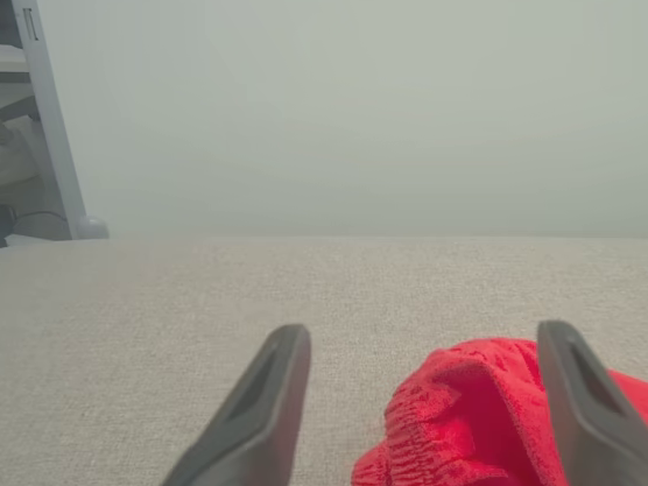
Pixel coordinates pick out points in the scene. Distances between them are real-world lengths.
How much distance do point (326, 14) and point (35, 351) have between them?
1.699ft

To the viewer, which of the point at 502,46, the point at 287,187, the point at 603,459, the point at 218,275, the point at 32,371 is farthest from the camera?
the point at 287,187

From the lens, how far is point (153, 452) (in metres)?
0.284

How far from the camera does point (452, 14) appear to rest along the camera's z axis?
2.319 ft

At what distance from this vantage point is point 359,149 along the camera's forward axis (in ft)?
2.607

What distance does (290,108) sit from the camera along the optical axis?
779 millimetres

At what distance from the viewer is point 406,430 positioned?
17.9cm

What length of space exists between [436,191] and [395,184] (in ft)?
0.193

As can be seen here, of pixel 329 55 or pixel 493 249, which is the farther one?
pixel 329 55

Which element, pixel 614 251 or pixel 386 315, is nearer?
pixel 386 315

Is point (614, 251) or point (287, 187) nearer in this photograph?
point (614, 251)

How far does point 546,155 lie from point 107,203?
611 mm

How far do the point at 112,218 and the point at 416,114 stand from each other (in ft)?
1.476

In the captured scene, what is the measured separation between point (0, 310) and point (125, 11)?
1.482 ft

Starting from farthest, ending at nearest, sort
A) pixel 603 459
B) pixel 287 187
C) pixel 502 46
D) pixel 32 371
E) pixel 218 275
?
pixel 287 187
pixel 502 46
pixel 218 275
pixel 32 371
pixel 603 459

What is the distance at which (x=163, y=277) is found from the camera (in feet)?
1.470

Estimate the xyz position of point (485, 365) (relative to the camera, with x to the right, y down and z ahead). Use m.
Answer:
(0.049, 0.038, 0.168)

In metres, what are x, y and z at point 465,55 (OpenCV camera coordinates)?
(0.177, -0.235, 0.726)

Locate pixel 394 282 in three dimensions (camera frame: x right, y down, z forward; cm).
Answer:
(5.1, 3.0, 42.3)

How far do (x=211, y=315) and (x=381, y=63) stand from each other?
1.534 ft

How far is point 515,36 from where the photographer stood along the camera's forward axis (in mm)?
709

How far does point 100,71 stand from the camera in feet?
2.563

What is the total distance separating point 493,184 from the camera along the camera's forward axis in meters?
0.798
